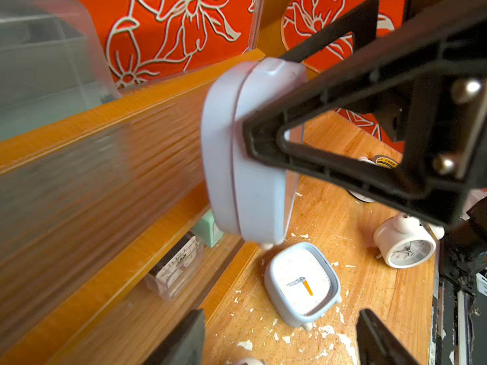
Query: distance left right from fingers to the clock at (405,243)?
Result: Right 203 millimeters.
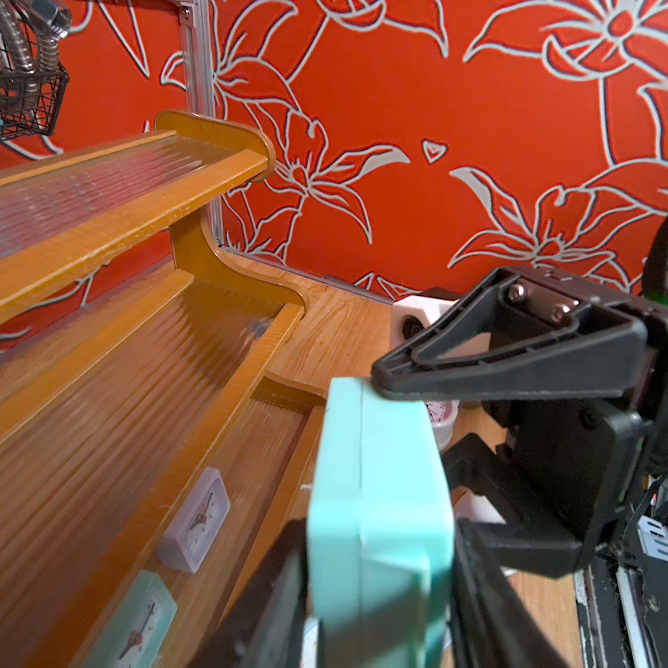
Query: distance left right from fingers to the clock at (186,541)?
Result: Left 148 millimeters.
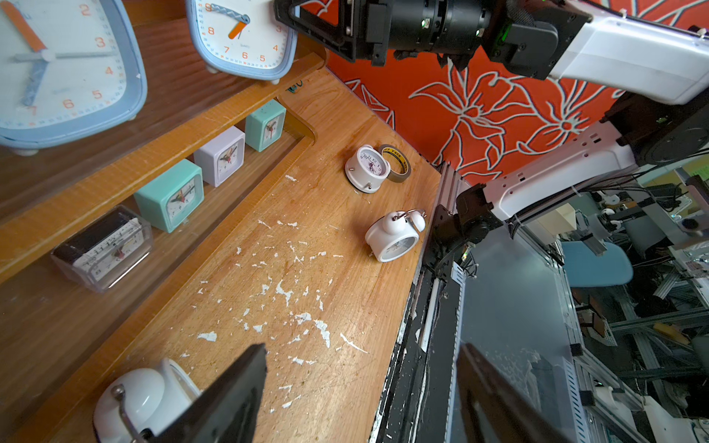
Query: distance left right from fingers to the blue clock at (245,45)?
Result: Left 110 millimeters.
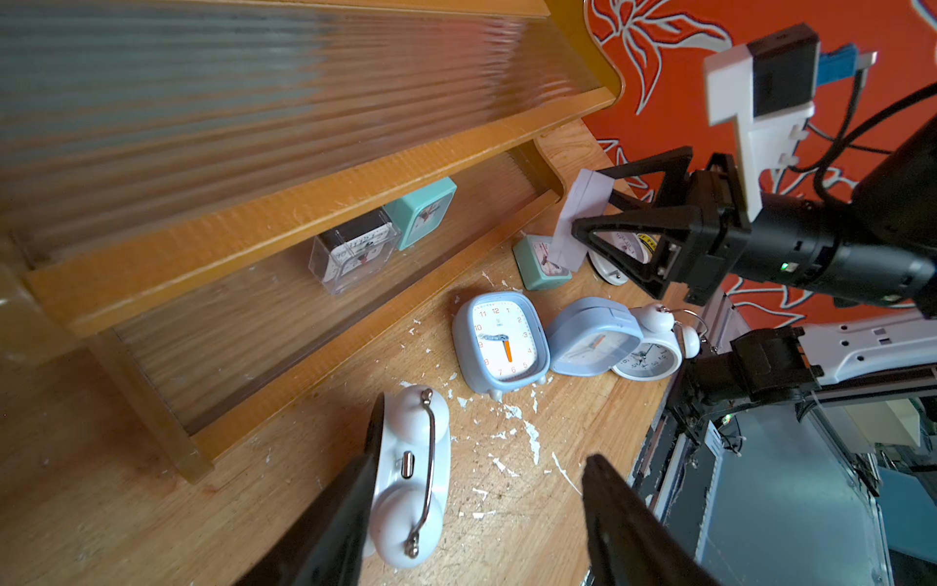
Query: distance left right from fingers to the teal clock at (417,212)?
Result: Left 47 millimeters.
